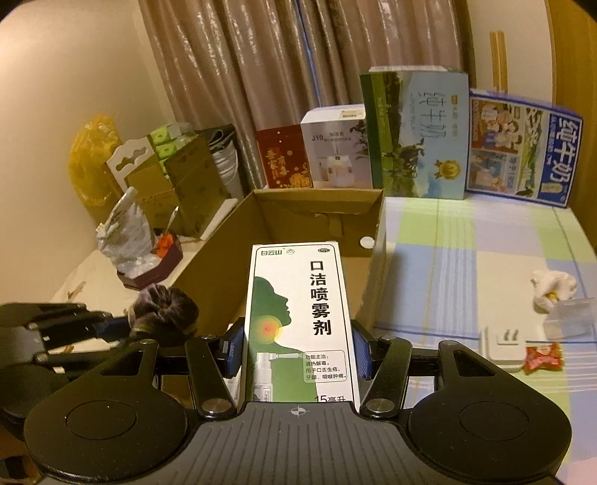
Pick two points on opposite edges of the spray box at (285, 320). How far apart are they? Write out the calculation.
Physical span ≈ 4.8 cm
Endpoints: (245, 318), (350, 325)
Apparent span = √((350 - 245)² + (325 - 318)²) = 105 px
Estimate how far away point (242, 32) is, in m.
1.103
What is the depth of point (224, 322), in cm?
39.1
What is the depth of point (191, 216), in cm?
117.6
